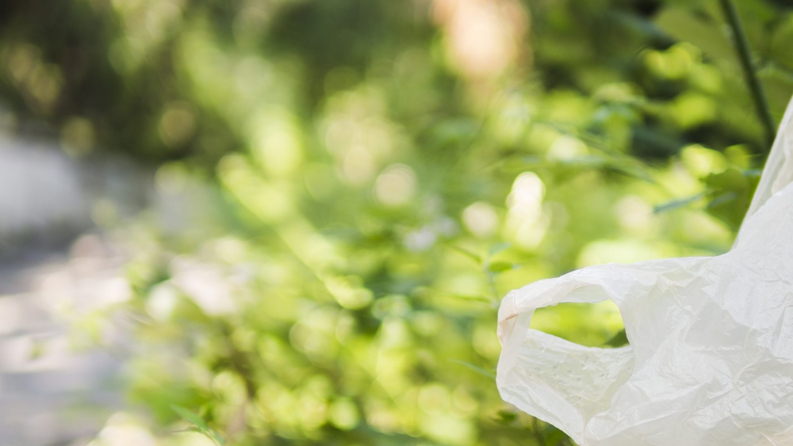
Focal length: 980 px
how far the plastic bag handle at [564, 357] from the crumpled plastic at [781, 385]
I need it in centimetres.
approximately 14 cm
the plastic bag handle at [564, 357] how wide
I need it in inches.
approximately 4 in
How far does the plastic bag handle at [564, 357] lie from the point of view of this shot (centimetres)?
approximately 63 cm
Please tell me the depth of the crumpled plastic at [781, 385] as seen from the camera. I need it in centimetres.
approximately 57 cm
